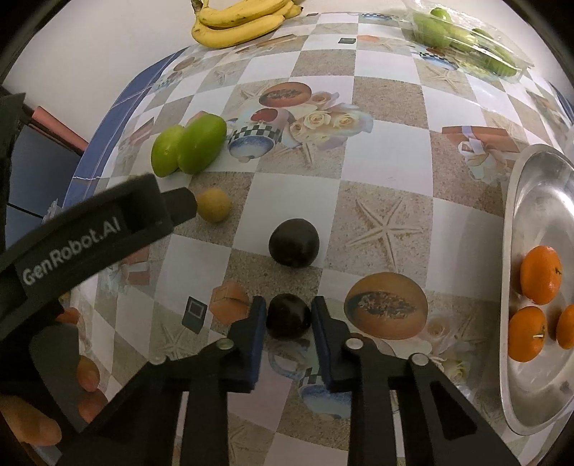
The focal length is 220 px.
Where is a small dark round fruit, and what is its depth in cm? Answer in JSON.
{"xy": [287, 314], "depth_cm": 11.5}
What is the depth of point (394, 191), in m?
0.13
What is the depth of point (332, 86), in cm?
16.4
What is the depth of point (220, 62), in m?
0.23
